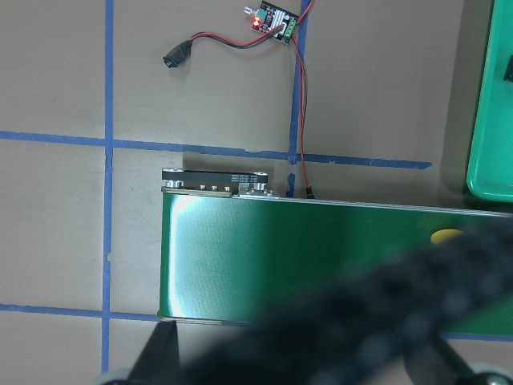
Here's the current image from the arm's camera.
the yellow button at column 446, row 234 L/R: right
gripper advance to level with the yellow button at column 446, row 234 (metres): 0.275
